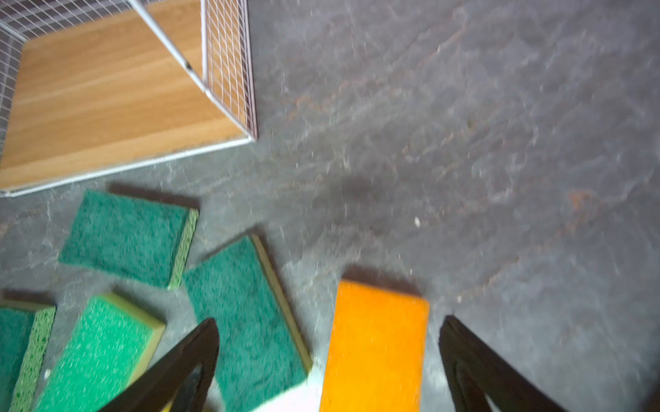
1. Would pushing the green sponge located at (131, 236) to the right, as seen from the camera, move it toward the orange sponge located at (379, 325)?
yes
2. Because of the green sponge located at (131, 236), which side of the frame is the safe lane, left or right?
right
3. If objects were handed over in order from the top of the image to the bottom, which of the orange sponge located at (379, 325) or the green sponge located at (131, 236) would be handed over last?
the orange sponge
